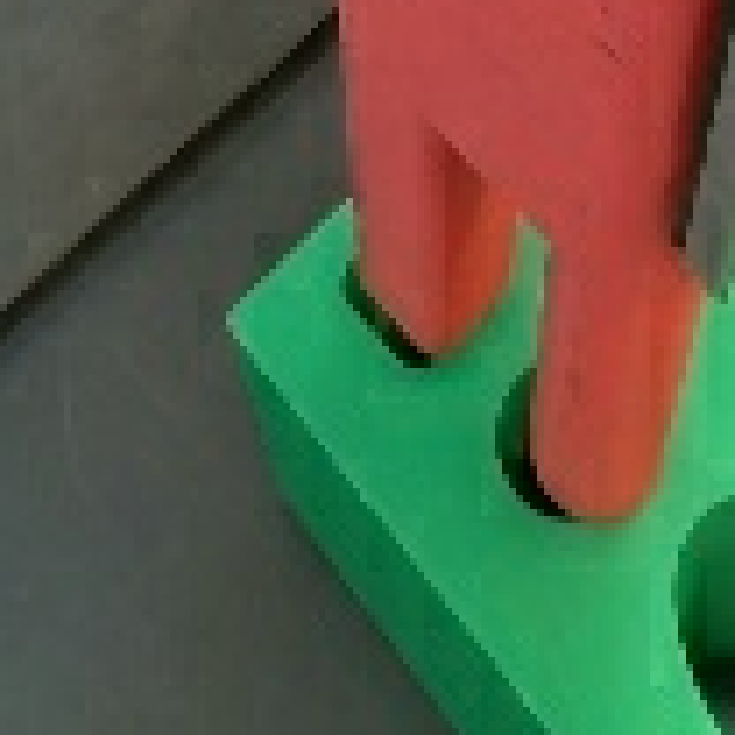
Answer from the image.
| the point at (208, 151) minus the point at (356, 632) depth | 0.073 metres. |
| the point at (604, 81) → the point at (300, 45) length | 0.212 metres. |
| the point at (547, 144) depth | 0.145 metres. |
